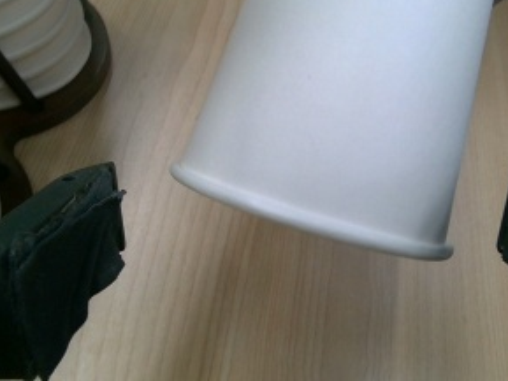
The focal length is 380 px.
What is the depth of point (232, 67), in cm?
8.6
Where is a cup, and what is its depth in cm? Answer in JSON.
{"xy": [324, 148], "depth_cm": 7.4}
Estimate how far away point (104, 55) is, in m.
0.21
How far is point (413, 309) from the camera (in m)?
0.19
